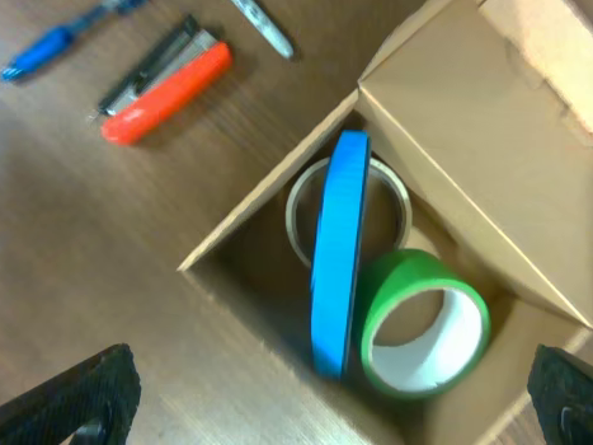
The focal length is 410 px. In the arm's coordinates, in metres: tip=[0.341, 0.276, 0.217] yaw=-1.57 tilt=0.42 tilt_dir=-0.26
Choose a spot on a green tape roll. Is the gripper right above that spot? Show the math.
Green tape roll: at (413, 369)
Going straight down, the gripper lands at: (310, 268)
Gap right in the picture ≈ 0.074 m
Gap up in the picture ≈ -0.080 m
Picture right, in the arm's axes = (cos(yaw), sin(yaw)) = (cos(-1.57), sin(-1.57)) = (0.001, -1.000)
Picture up, in the arm's axes = (-sin(yaw), cos(yaw)) = (1.000, 0.001)
Move = gap right · picture right + gap up · picture up = 0.074 · (0.001, -1.000) + (-0.080) · (1.000, 0.001) = (-0.080, -0.074) m
Target = tip + move = (0.341, 0.276) + (-0.080, -0.074) = (0.261, 0.202) m
Length of the move = √((-0.080)² + (-0.074)²) = 0.109 m
Lined up (within 0.02 m)? 0.109 ≥ 0.02, so no
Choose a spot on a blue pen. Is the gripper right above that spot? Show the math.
Blue pen: at (29, 61)
Going straight down, the gripper lands at: (310, 268)
Gap right in the picture ≈ -0.194 m
Gap up in the picture ≈ 0.137 m
Picture right, in the arm's axes = (cos(yaw), sin(yaw)) = (cos(-1.57), sin(-1.57)) = (0.001, -1.000)
Picture up, in the arm's axes = (-sin(yaw), cos(yaw)) = (1.000, 0.001)
Move = gap right · picture right + gap up · picture up = -0.194 · (0.001, -1.000) + 0.137 · (1.000, 0.001) = (0.137, 0.194) m
Target = tip + move = (0.341, 0.276) + (0.137, 0.194) = (0.478, 0.470) m
Length of the move = √(0.137² + 0.194²) = 0.237 m
Lined up (within 0.02 m)? 0.237 ≥ 0.02, so no
